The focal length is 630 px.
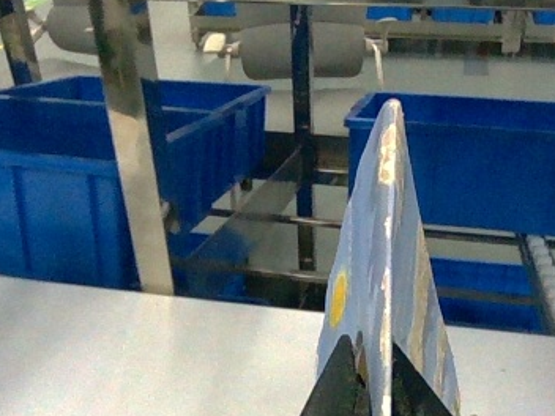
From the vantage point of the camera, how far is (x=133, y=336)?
2.081 ft

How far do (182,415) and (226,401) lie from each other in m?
0.04

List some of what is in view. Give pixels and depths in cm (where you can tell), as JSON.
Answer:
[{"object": "white table", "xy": [33, 369], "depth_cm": 60.4}, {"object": "flower gift bag", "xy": [387, 227]}]

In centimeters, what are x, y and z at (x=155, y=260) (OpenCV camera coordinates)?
(-12.6, 5.6, 66.6)

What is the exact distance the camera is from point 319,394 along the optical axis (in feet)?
0.27

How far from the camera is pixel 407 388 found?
82mm

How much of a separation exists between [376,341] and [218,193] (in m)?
1.02

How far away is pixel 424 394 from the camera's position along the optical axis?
8.1 centimetres

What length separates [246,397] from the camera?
0.56 m

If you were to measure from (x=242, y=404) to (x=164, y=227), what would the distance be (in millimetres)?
197

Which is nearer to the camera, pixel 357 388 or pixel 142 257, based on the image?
pixel 357 388

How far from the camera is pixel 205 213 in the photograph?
3.452ft

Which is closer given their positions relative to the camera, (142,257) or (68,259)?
(142,257)

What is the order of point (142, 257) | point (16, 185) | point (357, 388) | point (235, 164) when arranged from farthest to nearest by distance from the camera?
point (235, 164) → point (16, 185) → point (142, 257) → point (357, 388)

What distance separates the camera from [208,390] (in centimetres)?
56.7

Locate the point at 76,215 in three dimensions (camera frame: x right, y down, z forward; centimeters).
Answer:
(-23.5, 0.9, 75.8)

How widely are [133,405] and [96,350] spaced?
8.8 cm

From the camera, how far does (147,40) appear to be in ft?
1.86
